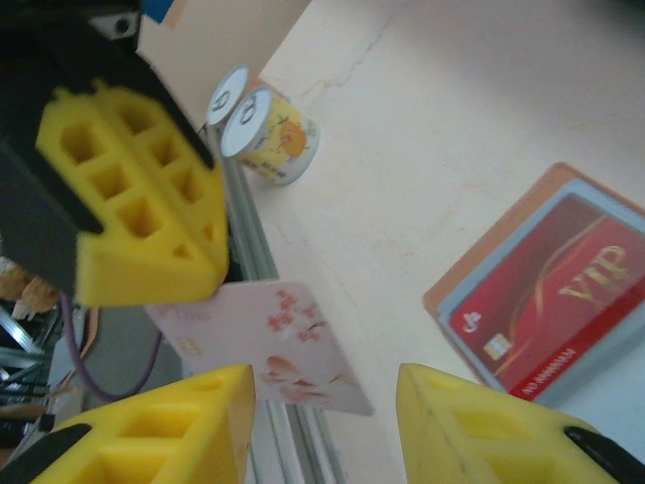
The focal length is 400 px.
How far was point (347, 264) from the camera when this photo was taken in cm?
29.5

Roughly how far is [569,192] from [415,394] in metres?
0.159

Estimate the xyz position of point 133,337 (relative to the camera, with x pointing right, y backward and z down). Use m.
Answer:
(-0.260, -0.547, 0.132)

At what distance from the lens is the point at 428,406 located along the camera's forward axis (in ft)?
0.230

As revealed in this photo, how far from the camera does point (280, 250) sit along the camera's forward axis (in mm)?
364

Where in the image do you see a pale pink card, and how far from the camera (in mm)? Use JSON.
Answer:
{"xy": [292, 333], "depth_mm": 117}

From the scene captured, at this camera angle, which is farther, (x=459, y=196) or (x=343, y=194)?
(x=343, y=194)

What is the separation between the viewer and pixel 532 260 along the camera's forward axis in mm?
188

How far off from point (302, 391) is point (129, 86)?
0.110 m

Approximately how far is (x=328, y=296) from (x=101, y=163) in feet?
0.704

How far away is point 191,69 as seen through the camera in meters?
0.583

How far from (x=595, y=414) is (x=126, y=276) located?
0.174 metres

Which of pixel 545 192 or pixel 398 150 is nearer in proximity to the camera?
pixel 545 192

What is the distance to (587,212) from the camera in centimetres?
17.8

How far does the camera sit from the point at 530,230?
0.638 feet

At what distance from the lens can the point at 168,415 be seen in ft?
0.239

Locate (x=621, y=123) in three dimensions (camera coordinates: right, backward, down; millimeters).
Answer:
(147, -191, -58)

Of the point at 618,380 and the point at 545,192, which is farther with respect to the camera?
the point at 545,192
